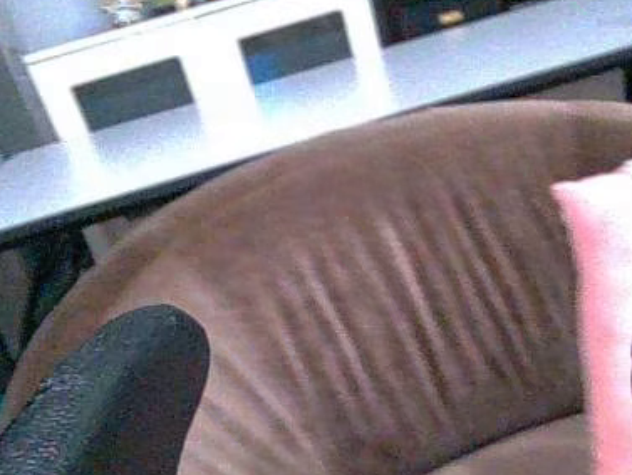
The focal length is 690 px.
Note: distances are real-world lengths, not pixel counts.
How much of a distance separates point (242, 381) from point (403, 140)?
33.0 centimetres

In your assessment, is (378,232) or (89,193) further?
(89,193)

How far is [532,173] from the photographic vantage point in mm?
756

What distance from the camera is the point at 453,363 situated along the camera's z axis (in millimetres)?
735

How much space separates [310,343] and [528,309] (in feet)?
0.809

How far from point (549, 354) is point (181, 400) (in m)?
0.719

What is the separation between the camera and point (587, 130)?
758 mm

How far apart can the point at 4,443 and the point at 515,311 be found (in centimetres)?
72.3

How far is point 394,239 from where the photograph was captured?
74.3cm

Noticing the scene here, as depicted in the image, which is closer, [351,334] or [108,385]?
[108,385]

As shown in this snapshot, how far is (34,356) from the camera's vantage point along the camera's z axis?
2.032 ft

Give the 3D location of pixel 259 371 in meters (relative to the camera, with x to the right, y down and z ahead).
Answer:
(-0.055, 0.132, 0.668)

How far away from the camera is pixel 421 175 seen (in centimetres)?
76.6

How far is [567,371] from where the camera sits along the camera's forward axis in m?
0.747

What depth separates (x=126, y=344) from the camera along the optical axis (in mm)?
82

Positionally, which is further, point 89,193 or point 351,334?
point 89,193

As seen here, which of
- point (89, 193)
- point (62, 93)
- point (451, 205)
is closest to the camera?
point (451, 205)

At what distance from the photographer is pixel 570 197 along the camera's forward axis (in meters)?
0.674

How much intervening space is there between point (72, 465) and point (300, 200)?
2.250ft

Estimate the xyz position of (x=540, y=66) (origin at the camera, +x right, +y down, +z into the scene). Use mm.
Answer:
(304, -229, 925)

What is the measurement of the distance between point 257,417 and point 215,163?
368 millimetres

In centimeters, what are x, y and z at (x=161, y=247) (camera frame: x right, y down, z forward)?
(-15.4, 1.2, 70.7)

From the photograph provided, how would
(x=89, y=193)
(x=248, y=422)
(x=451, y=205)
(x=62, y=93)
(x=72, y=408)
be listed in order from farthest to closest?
(x=62, y=93) > (x=89, y=193) > (x=451, y=205) > (x=248, y=422) > (x=72, y=408)
